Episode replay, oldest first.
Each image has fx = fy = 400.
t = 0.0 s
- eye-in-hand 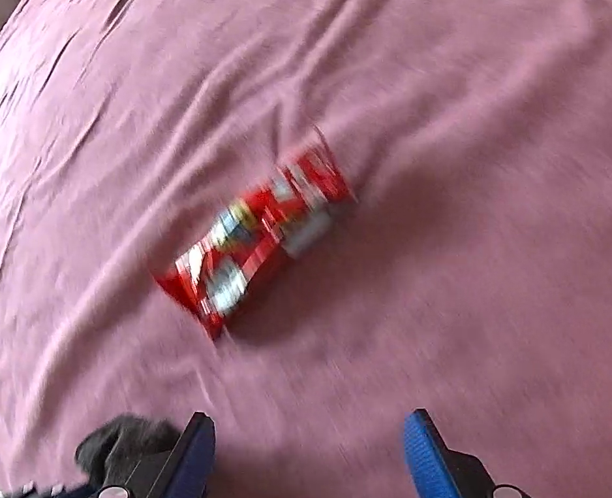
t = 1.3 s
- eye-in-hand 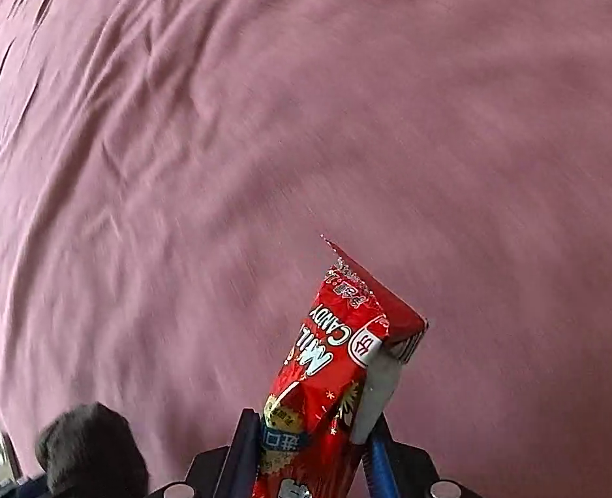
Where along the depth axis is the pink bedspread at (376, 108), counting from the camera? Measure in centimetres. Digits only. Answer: 16.2
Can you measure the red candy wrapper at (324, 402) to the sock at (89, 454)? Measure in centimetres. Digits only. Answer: 11.6
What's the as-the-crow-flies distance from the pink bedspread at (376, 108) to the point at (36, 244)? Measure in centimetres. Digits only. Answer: 27.4
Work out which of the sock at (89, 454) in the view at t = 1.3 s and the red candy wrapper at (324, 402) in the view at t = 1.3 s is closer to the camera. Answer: red candy wrapper
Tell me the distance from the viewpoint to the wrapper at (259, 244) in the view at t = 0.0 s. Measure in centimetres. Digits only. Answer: 17.6
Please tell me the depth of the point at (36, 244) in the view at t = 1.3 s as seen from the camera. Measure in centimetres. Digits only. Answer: 27.2
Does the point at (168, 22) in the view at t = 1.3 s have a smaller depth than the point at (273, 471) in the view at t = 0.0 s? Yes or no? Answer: no
